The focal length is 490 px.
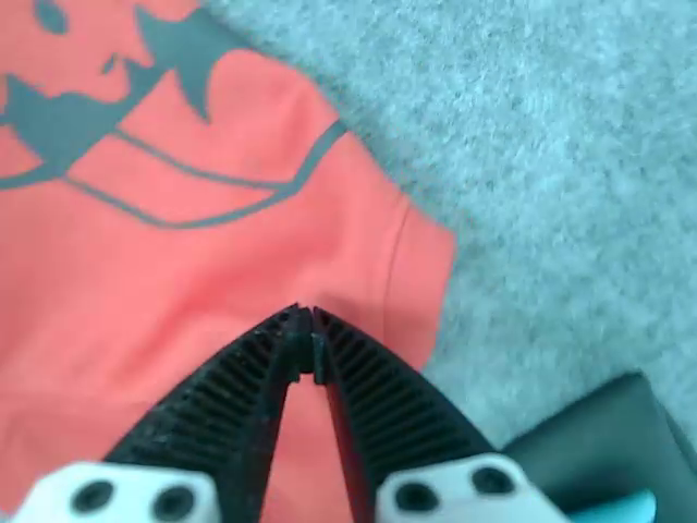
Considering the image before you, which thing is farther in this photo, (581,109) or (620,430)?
(620,430)

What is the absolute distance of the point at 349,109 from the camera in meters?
0.152

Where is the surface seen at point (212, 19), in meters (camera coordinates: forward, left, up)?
(0.141, 0.037, 0.067)

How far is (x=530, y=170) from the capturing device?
162 millimetres

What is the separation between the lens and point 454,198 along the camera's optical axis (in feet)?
0.538

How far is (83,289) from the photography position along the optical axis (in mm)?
160

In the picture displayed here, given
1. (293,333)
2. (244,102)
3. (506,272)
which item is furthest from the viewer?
(506,272)

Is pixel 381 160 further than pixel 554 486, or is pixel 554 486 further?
pixel 554 486

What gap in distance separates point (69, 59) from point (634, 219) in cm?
18.6

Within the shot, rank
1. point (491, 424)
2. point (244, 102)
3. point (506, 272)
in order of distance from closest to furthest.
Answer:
point (244, 102)
point (506, 272)
point (491, 424)

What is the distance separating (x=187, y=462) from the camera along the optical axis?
0.082m

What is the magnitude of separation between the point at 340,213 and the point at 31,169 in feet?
0.305

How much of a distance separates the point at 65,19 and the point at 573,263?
0.581 ft

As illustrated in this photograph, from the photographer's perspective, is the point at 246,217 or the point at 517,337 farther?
the point at 517,337

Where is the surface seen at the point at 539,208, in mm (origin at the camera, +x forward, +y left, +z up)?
(167, -66, 16)

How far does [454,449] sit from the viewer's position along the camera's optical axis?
0.086 metres

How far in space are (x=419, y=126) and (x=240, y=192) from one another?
0.059m

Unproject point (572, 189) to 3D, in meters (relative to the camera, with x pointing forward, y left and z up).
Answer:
(0.166, -0.077, 0.022)

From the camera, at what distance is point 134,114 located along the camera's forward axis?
5.68 inches

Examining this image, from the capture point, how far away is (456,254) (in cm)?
17.1

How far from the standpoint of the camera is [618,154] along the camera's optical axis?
0.162m

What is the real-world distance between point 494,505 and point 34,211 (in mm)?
150

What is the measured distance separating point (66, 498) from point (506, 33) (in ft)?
0.506
